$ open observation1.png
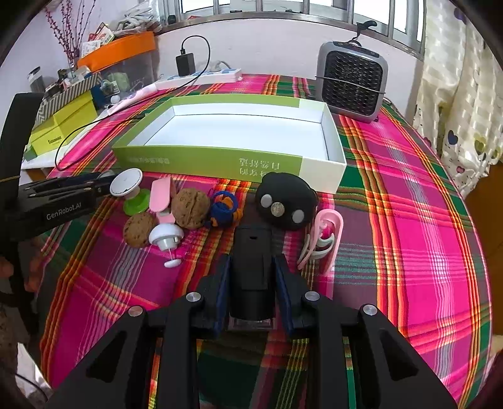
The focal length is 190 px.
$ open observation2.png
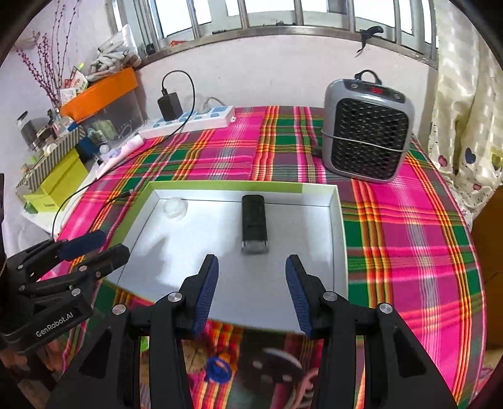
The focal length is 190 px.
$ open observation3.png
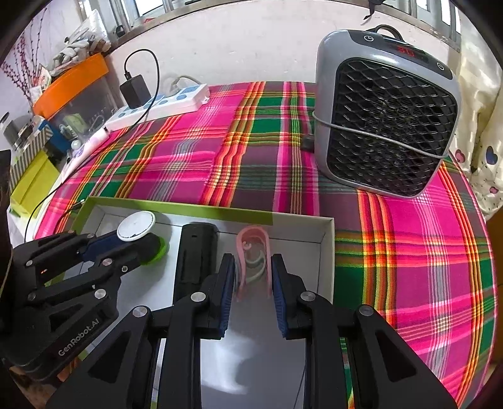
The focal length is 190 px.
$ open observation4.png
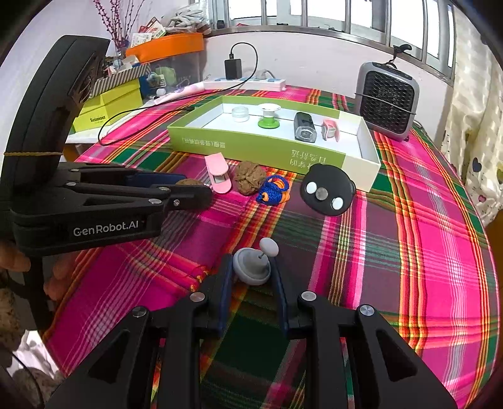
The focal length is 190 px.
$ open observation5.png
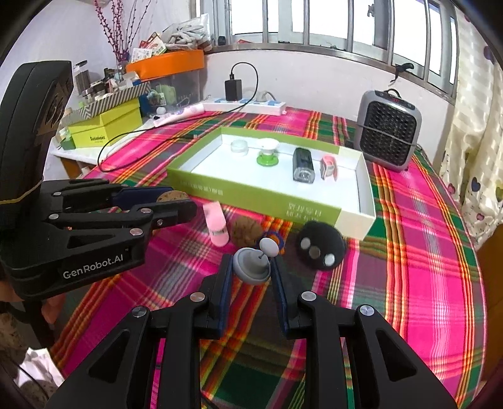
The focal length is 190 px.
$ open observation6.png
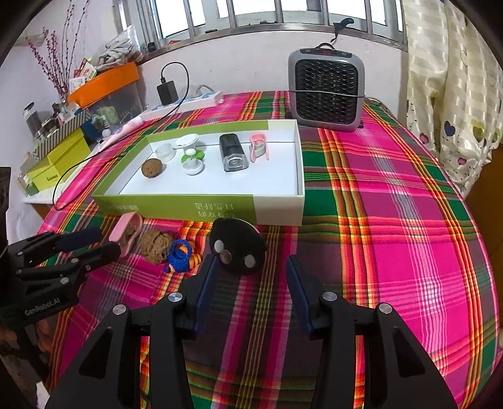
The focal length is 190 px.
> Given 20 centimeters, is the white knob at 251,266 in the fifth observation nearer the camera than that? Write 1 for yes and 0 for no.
1
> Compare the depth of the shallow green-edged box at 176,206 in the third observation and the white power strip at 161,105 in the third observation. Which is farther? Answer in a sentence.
In terms of distance to the camera, between the shallow green-edged box at 176,206 in the third observation and the white power strip at 161,105 in the third observation the larger belongs to the white power strip.
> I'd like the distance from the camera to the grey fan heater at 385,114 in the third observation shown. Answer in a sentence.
The grey fan heater at 385,114 in the third observation shown sits 9 centimeters from the camera.
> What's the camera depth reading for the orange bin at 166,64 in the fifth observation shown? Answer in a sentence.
The camera is separated from the orange bin at 166,64 in the fifth observation shown by 42 centimeters.
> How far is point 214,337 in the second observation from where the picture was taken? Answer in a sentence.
In camera coordinates, point 214,337 in the second observation has a depth of 14 centimeters.
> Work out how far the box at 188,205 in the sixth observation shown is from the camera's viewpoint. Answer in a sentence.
The scene depth at the box at 188,205 in the sixth observation shown is 16 centimeters.
